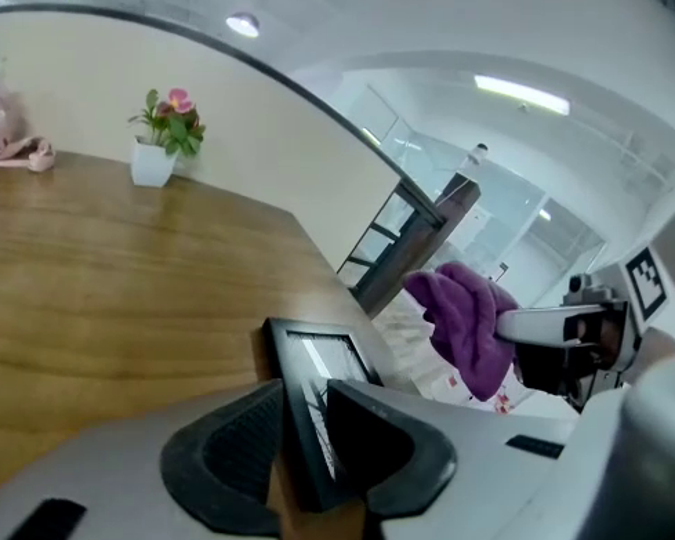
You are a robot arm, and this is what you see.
**I need the actual distance from the point at (384, 379) to the point at (120, 334), not the on-screen one. Answer in a sentence.**
The segment joining the point at (384, 379) and the point at (120, 334) has a length of 25.7 cm.

**Distance between the point at (482, 260) and the point at (217, 305) please
Answer in a sentence.**
Measured point to point, the point at (482, 260) and the point at (217, 305) are 308.1 cm apart.

**At what distance from the camera does the point at (311, 272) appear? Answer in a sentence.**
In camera coordinates, the point at (311, 272) has a depth of 33.1 cm.

